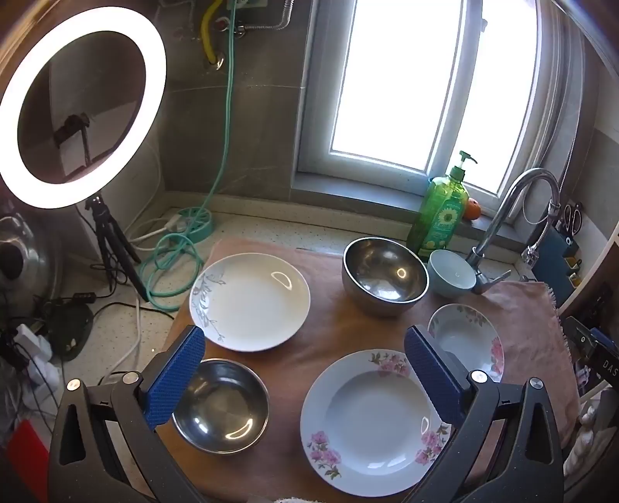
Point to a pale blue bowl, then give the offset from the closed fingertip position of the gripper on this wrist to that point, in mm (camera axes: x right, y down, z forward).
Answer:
[451, 273], offset (301, -1, 293)

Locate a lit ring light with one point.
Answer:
(77, 108)

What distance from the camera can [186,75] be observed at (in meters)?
0.361

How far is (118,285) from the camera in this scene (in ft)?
1.226

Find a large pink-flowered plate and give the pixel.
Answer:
(371, 422)

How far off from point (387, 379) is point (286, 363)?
139 millimetres

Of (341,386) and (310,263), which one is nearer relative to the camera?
(341,386)

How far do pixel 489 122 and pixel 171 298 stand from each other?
95.8 cm

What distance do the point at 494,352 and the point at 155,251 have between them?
63.7cm

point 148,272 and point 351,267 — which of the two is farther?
point 148,272

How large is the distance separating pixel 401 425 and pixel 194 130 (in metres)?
0.681

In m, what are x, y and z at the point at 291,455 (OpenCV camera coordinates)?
(-0.016, 0.233, 0.208)

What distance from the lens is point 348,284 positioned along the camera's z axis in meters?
0.341

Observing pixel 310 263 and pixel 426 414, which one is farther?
pixel 310 263

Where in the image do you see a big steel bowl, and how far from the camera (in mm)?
(385, 275), 393 mm

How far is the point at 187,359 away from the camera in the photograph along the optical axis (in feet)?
0.282

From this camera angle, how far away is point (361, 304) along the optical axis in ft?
1.122

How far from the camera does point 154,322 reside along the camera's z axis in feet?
1.116

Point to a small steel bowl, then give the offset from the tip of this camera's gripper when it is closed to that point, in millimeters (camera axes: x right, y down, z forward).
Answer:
(220,406), offset (-101, 143, 99)

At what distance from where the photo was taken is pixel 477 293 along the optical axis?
1.372 ft

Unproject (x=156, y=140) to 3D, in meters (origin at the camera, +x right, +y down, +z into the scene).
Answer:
(-0.377, -0.294, 0.463)

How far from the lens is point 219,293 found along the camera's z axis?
363mm
